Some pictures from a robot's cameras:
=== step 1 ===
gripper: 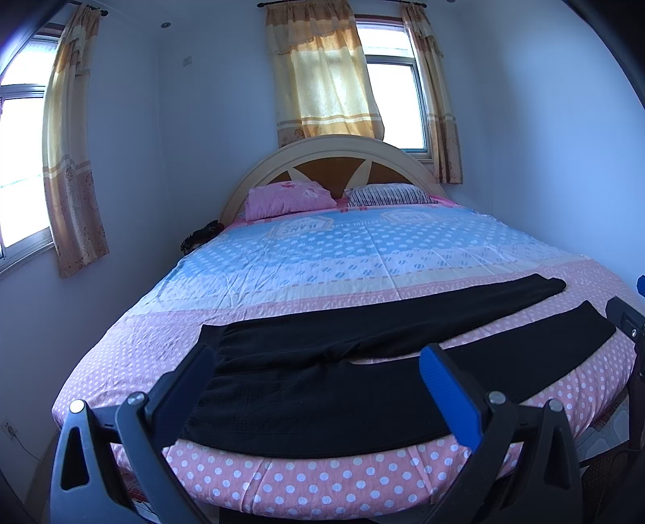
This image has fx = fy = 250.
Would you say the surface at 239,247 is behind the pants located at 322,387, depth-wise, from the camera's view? Yes
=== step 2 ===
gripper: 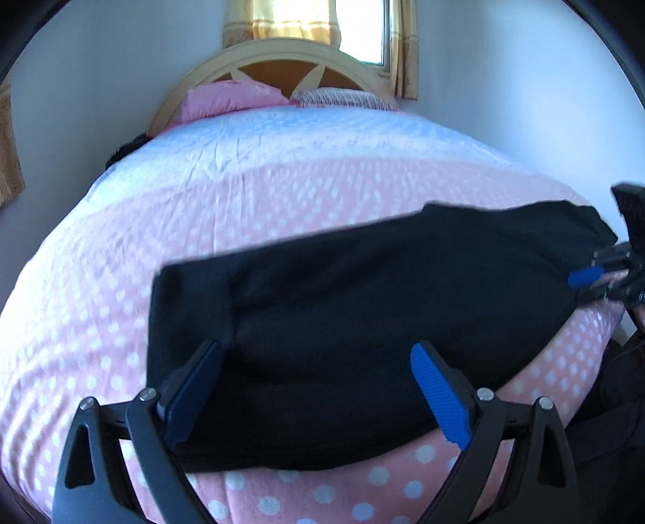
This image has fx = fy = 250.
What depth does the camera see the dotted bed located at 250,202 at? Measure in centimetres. Approximately 24.7 cm
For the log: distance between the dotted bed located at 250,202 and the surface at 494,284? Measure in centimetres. Approximately 23.7 cm
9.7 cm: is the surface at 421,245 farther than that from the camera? Yes
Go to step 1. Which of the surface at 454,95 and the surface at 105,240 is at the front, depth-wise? The surface at 105,240
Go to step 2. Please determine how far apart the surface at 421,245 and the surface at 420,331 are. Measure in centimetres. Approximately 7.3 cm
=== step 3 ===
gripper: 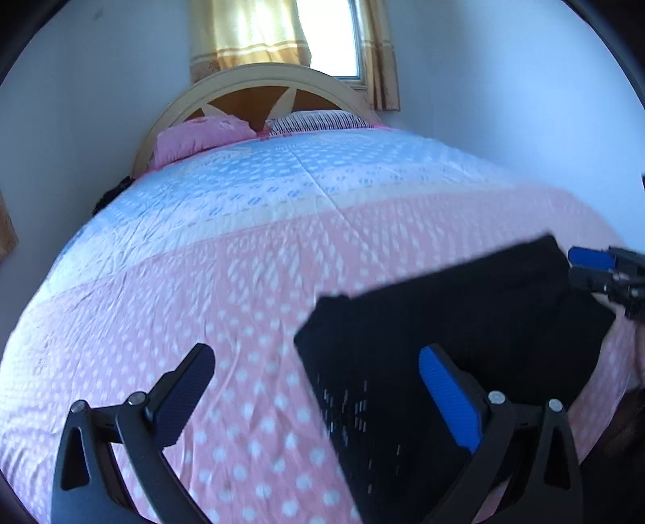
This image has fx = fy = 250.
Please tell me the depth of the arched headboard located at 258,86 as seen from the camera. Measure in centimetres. Approximately 125.0 cm
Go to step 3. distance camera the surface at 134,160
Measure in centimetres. Approximately 129.7 cm
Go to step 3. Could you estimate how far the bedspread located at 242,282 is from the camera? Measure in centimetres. Approximately 25.4 cm
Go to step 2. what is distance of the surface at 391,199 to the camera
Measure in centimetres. Approximately 25.6 cm
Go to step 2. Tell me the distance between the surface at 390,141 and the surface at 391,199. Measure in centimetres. Approximately 33.1 cm
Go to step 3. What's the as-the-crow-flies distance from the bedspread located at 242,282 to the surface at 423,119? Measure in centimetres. Approximately 219.6 cm
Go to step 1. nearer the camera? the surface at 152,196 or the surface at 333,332 The surface at 333,332
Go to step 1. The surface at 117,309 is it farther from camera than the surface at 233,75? No
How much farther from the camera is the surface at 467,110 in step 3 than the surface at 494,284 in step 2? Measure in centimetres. 116.3 cm
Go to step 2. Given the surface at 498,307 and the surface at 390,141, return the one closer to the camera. The surface at 498,307
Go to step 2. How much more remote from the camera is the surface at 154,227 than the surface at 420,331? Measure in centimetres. Approximately 9.9 cm
